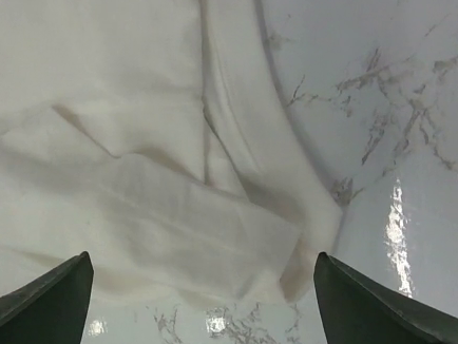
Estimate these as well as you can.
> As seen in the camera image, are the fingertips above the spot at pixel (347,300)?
Yes.
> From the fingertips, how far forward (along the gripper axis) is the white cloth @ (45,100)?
About 13.4 cm.
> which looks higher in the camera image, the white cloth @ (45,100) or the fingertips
In the camera image, the white cloth @ (45,100) appears higher than the fingertips.
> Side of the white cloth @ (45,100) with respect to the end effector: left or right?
Left, no doubt.
